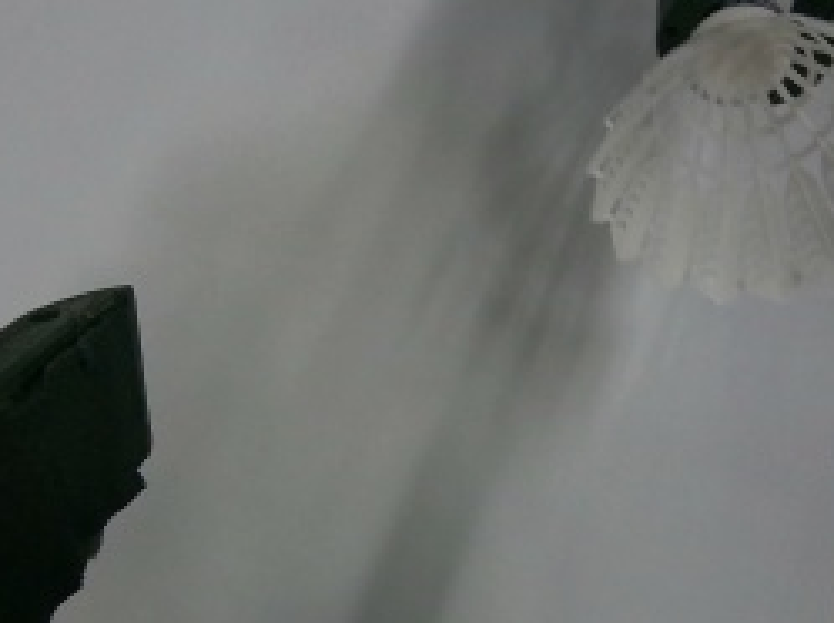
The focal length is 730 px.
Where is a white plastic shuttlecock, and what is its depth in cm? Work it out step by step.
Location: (782, 142)
Opposite edges: (735, 295), (813, 21)
Size in pixels = √((813 - 735)² + (295 - 21)²) = 285 px
Real size ≈ 6.3 cm
Distance = focal length × real size / size in pixels = 730 × 6.3 / 285 = 16.1 cm
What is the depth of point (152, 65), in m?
0.243
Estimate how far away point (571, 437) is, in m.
0.211
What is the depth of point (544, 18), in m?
0.260
